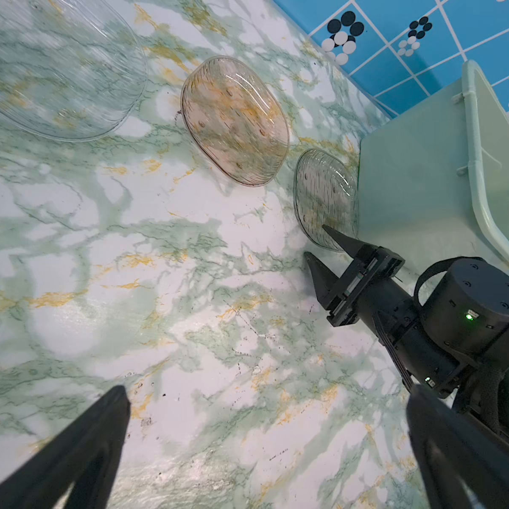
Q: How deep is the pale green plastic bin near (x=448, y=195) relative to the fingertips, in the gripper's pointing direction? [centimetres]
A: Around 29.0 centimetres.
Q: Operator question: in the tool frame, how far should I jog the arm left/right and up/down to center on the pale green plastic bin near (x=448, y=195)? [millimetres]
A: Right 240 millimetres / down 31 millimetres.
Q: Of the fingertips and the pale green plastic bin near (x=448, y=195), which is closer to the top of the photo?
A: The pale green plastic bin near (x=448, y=195).
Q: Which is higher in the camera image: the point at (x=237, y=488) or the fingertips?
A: The fingertips.
